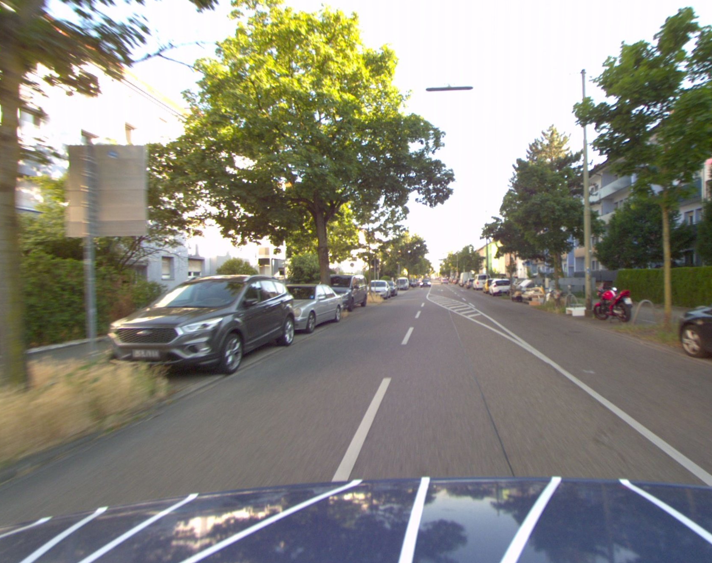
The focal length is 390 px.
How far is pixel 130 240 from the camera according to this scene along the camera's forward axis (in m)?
5.61

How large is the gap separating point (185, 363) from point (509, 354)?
5815 mm

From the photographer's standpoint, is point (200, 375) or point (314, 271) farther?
point (314, 271)

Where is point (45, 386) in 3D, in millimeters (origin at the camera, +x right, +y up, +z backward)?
(-3581, -1251, -5360)

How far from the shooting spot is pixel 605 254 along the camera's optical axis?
2238cm

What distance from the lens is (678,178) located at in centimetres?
765

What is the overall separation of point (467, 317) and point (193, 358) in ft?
35.4

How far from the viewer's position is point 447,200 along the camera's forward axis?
16433 millimetres

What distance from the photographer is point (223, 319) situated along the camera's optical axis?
717 cm

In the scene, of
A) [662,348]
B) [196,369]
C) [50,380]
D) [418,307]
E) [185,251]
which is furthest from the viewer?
[185,251]

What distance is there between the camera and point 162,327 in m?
6.55

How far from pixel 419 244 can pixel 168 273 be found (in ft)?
136

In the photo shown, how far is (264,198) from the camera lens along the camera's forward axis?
12.8 metres

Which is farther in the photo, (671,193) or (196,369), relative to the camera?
(671,193)

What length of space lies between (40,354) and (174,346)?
598cm

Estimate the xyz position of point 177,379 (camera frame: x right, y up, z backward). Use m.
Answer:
(-2.99, -1.71, -7.42)

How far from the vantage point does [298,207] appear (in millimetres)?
17681

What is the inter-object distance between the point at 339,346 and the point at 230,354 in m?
3.39

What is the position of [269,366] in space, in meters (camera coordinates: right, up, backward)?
(-1.62, -1.71, -8.24)

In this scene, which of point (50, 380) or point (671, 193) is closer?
point (50, 380)

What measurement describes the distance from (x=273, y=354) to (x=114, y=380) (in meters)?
4.02

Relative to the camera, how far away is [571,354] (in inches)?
293

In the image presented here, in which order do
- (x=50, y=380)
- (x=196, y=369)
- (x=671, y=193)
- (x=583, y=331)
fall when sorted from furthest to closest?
1. (x=583, y=331)
2. (x=671, y=193)
3. (x=196, y=369)
4. (x=50, y=380)
